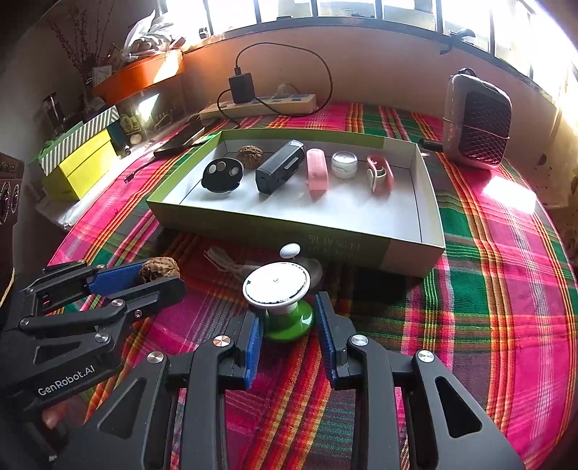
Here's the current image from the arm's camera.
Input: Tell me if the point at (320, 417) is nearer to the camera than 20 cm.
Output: yes
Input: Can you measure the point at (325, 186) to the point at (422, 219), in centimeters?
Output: about 9.2 cm
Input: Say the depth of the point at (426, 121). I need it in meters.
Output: about 0.346 m
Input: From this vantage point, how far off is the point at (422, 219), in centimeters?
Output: about 16.4 cm
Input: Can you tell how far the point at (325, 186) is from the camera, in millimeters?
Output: about 195 mm
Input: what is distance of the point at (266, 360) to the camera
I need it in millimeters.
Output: about 117 mm
